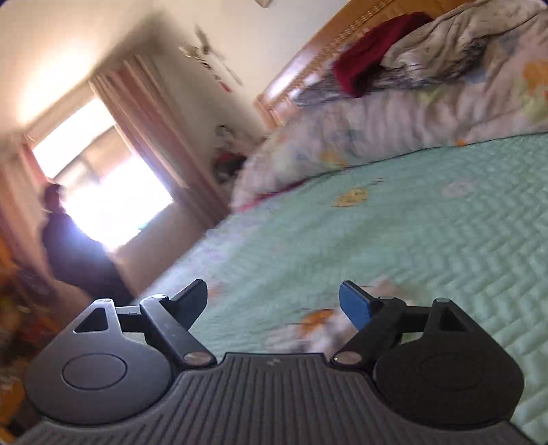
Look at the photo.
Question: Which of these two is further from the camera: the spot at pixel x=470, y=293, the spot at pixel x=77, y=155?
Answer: The spot at pixel x=77, y=155, I'd say.

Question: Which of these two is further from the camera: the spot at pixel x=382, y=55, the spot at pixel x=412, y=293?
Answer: The spot at pixel x=382, y=55, I'd say.

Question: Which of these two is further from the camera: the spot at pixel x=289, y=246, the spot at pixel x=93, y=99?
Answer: The spot at pixel x=93, y=99, I'd say.

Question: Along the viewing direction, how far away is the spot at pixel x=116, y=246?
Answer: The camera is 79.9 in from the spot at pixel x=116, y=246.

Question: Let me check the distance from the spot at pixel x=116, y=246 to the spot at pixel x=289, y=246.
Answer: 84.1 in or so.

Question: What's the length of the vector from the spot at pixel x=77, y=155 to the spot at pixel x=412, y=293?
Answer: That's roughly 118.0 in.

